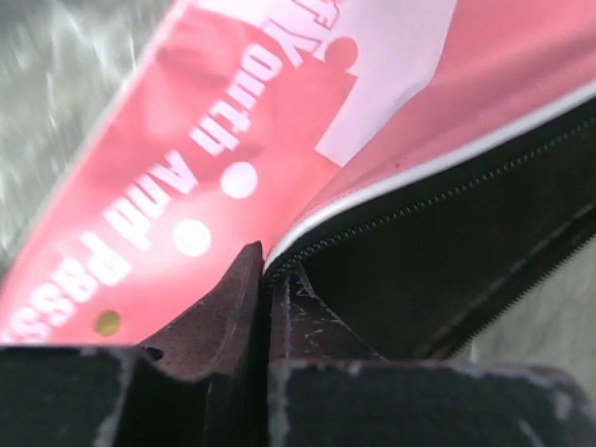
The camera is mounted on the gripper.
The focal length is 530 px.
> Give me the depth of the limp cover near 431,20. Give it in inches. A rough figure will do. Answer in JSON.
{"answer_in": 7}
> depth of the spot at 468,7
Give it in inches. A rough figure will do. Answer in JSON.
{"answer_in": 7}
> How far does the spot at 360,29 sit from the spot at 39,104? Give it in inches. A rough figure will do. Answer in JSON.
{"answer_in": 5}
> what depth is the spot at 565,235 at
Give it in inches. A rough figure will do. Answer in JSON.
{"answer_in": 8}
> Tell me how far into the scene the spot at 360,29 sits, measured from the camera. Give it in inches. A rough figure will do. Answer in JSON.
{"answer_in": 7}
